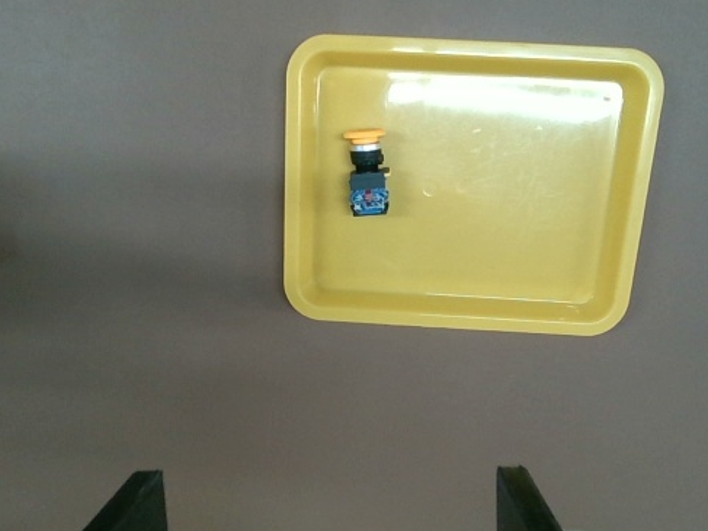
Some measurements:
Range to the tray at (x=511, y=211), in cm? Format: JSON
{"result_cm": 54.4}
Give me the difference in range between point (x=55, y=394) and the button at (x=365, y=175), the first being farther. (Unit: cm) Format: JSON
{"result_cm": 10.5}
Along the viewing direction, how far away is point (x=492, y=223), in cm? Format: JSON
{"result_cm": 54.8}
